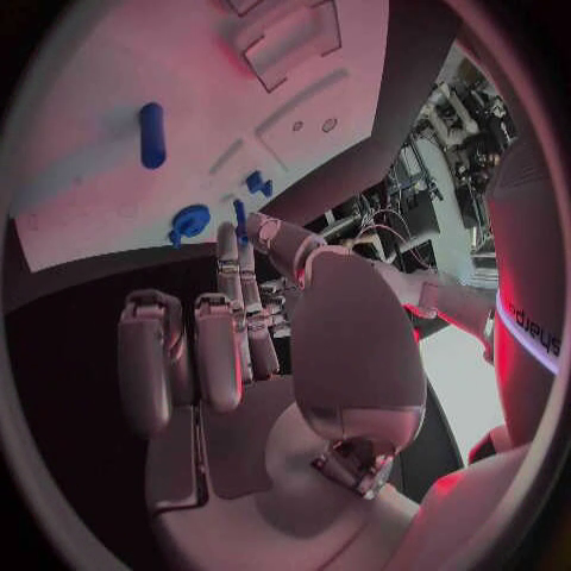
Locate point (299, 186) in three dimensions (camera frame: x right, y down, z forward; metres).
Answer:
(0.039, -0.171, 0.320)

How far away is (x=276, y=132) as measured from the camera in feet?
0.496

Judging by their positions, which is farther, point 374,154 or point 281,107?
point 374,154

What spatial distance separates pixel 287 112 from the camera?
0.130 metres

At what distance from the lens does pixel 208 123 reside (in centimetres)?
10.5

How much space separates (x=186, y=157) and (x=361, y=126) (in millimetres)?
252

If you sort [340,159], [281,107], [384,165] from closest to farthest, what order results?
1. [281,107]
2. [340,159]
3. [384,165]

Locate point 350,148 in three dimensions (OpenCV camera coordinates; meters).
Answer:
(0.131, -0.208, 0.245)

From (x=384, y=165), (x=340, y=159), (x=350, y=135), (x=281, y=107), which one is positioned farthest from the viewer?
(x=384, y=165)

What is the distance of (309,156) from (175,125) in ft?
0.648

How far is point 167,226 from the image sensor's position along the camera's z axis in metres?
0.202

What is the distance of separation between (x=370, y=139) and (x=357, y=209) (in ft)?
4.229

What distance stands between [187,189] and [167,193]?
1.05 inches

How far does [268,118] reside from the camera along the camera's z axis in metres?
0.129

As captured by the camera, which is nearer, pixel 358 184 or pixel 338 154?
pixel 338 154

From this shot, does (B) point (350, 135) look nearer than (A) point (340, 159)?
Yes

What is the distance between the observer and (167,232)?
0.215 m

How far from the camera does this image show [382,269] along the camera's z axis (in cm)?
35.2

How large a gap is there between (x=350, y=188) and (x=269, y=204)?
0.316 meters

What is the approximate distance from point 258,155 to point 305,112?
7.1 centimetres

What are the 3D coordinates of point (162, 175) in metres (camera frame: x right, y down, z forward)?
(-0.122, -0.090, 0.123)

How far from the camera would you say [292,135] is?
164mm

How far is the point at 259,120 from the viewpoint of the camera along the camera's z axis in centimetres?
12.8
